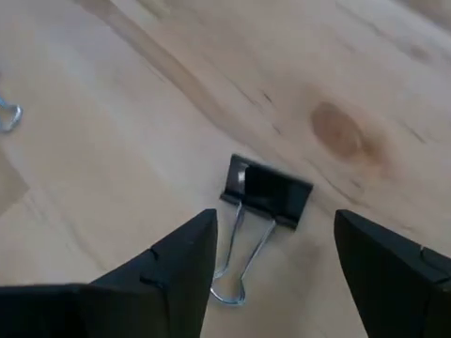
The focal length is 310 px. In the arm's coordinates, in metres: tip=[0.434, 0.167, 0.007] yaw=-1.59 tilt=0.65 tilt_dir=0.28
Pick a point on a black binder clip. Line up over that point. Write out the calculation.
Black binder clip: at (267, 192)
Where the gripper would land: (283, 222)
Offset right in the picture ≈ -0.006 m
Offset up in the picture ≈ 0.011 m
Picture right, in the arm's axes = (cos(yaw), sin(yaw)) = (cos(-1.59), sin(-1.59)) = (-0.019, -1.000)
Picture up, in the arm's axes = (-sin(yaw), cos(yaw)) = (1.000, -0.019)
Move = offset right × picture right + offset up × picture up = -0.006 × (-0.019, -1.000) + 0.011 × (1.000, -0.019) = (0.011, 0.006) m
Target = tip + move = (0.434, 0.167) + (0.011, 0.006) = (0.445, 0.173) m
Distance to move = √(0.011² + 0.006²) = 0.013 m
Lined up before the move (within 0.02 m)? 0.013 < 0.02, so yes
